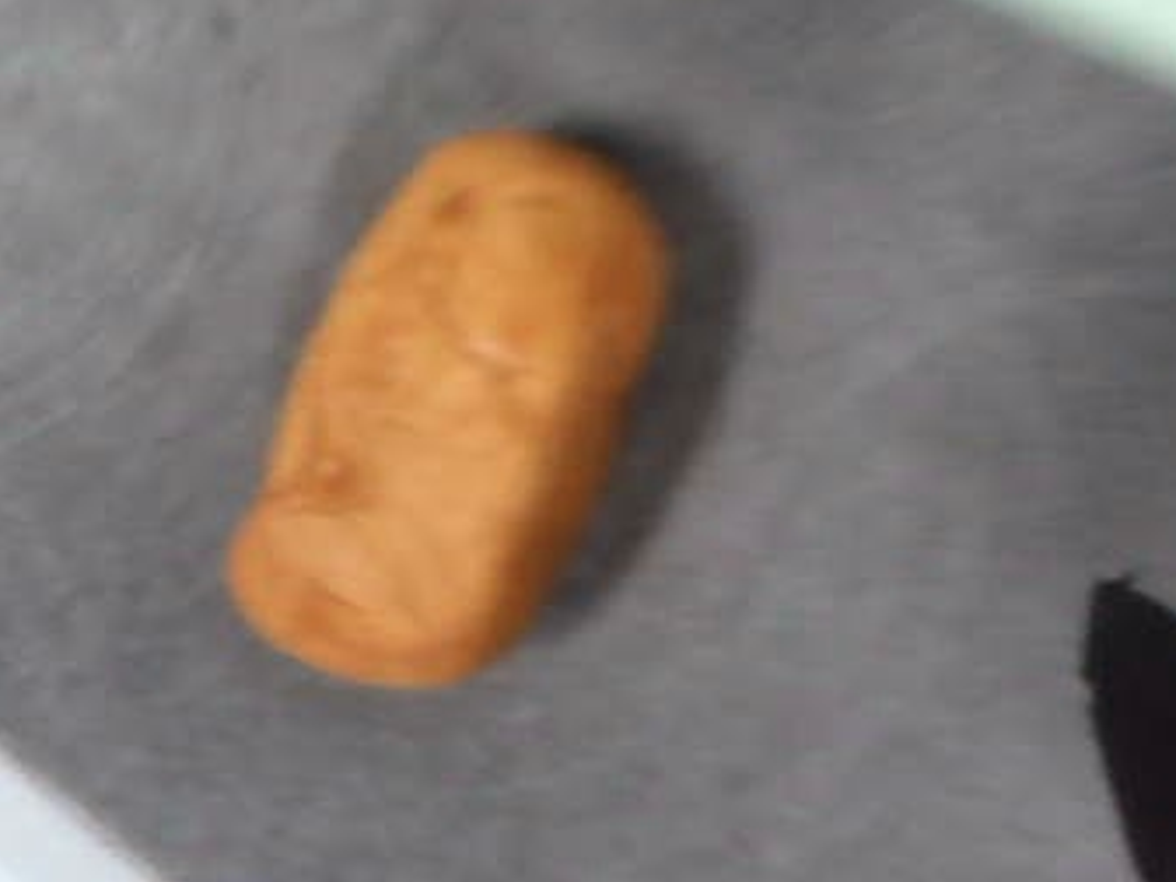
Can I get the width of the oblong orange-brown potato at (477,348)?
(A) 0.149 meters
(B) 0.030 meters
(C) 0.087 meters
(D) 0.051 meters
D

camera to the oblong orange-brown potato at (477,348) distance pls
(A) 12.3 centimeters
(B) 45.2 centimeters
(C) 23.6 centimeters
C

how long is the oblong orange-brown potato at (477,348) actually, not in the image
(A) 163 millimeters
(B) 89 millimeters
B

